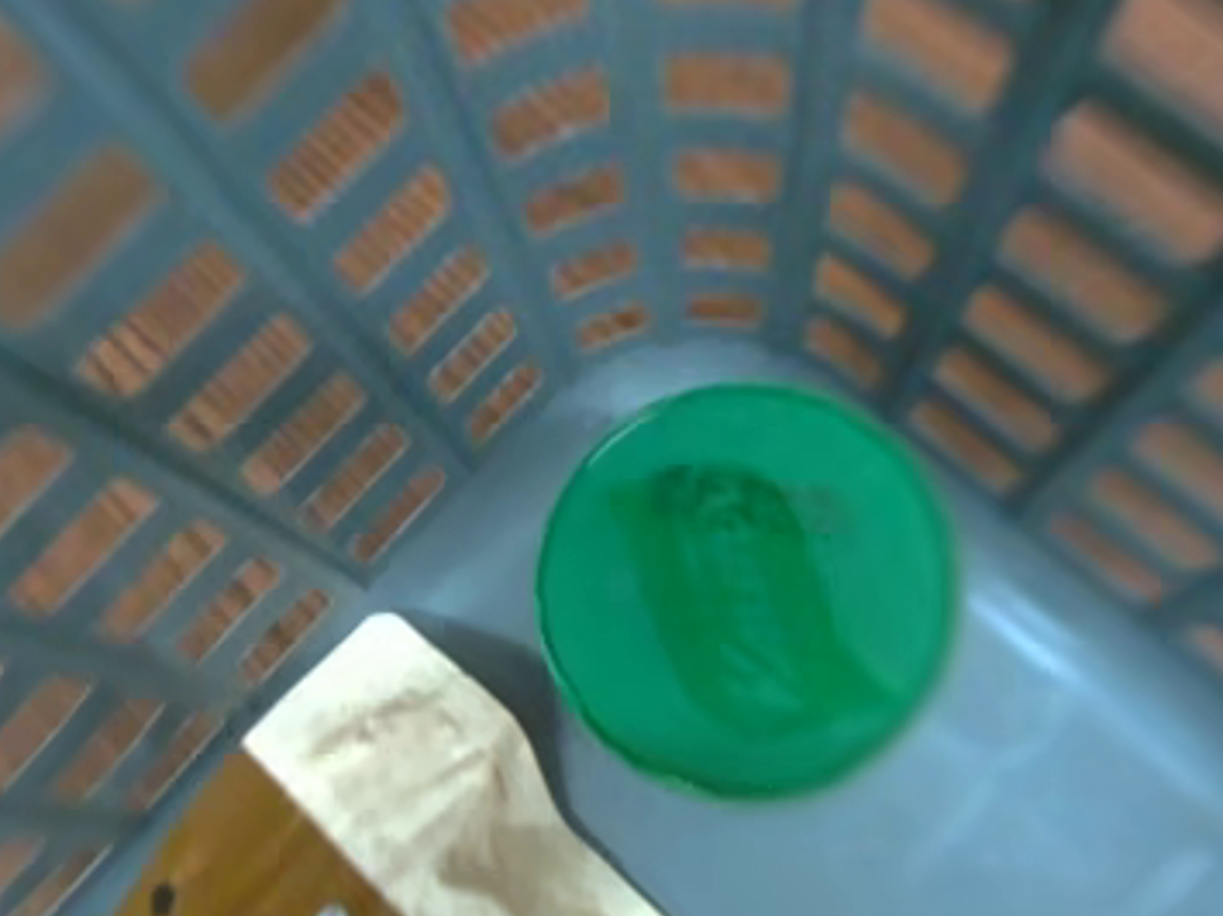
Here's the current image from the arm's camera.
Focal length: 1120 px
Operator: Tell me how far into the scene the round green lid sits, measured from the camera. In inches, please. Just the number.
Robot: 6.9
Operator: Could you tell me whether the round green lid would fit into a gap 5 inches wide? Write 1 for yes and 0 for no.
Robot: 1
